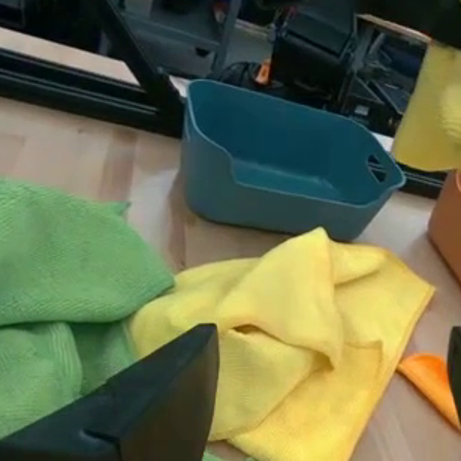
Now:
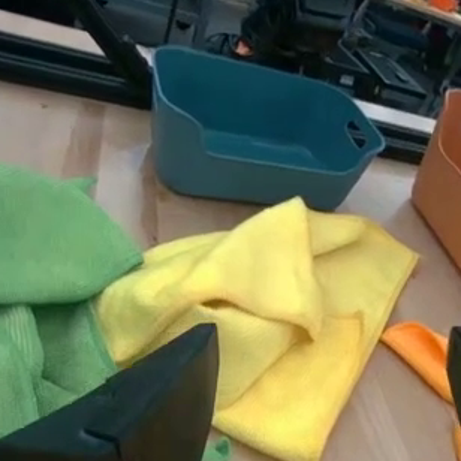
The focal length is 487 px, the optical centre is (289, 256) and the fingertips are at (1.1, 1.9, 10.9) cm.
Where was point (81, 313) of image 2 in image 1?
[115, 333]
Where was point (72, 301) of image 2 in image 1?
[107, 321]
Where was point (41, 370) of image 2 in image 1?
[80, 386]
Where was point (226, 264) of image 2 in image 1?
[256, 290]
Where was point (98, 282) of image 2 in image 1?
[131, 303]
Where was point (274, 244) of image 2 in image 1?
[299, 273]
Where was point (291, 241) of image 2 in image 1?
[314, 270]
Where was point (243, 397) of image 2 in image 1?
[266, 420]
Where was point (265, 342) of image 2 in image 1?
[289, 368]
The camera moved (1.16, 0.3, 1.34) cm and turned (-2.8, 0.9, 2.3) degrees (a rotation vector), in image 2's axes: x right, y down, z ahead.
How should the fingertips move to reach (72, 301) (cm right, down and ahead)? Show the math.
Match in image 1: (107, 321)
Lens distortion: small
With the camera's turn undone = (107, 321) rotated by (2.8, -0.9, -2.3) degrees = (102, 305)
Shift in x = 102 - 72 = 30 px
Pixels from centre = 102 - 289 = -187 px
Depth = (focal length * move right - pixels from centre * move ahead) / shift = (487 * 1.16 - (-187) * 1.34) / 30 = (564.92 - (-250.58)) / 30 = 815.5 / 30 = 27.2 cm
Right of the camera = (x - centre x) * depth / focal length = (72 - 289) * 27.2 / 487 = -12.1 cm
Down from the camera = (y - centre y) * depth / focal length = (301 - 256) * 27.2 / 487 = 2.5 cm
Offset = (right, down, depth) - fingertips = (-12.1, 2.5, 27.2) - (1.1, 1.9, 10.9) = (-13.2, 0.6, 16.3) cm
Between the fingers? no
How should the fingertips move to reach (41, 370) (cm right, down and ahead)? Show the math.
Match in image 1: (80, 386)
Lens distortion: small
With the camera's turn undone = (80, 386) rotated by (2.8, -0.9, -2.3) degrees = (78, 370)
Shift in x = 78 - 41 = 37 px
Pixels from centre = 78 - 289 = -211 px
Depth = (focal length * move right - pixels from centre * move ahead) / shift = (487 * 1.16 - (-211) * 1.34) / 37 = (564.92 - (-282.74)) / 37 = 847.66 / 37 = 22.9 cm
Right of the camera = (x - centre x) * depth / focal length = (41 - 289) * 22.9 / 487 = -11.7 cm
Down from the camera = (y - centre y) * depth / focal length = (370 - 256) * 22.9 / 487 = 5.4 cm
Offset = (right, down, depth) - fingertips = (-11.7, 5.4, 22.9) - (1.1, 1.9, 10.9) = (-12.8, 3.5, 12.0) cm
Between the fingers? no
